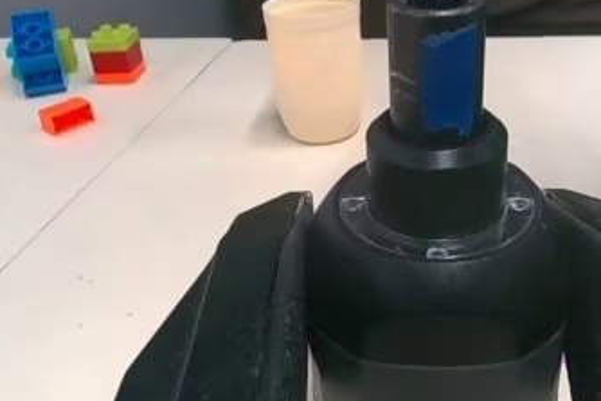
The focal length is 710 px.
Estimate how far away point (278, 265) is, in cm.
7.4
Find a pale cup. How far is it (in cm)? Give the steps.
Location: (319, 62)
Edge pixels: (272, 70), (361, 63)
Apparent size = √((361 − 272)² + (70 − 63)²) = 89 px
True size ≈ 5.6 cm
Distance = focal length × true size ÷ apparent size = 710 × 5.6 ÷ 89 = 44.7 cm
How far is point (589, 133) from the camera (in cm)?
44.8
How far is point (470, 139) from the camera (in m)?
0.077
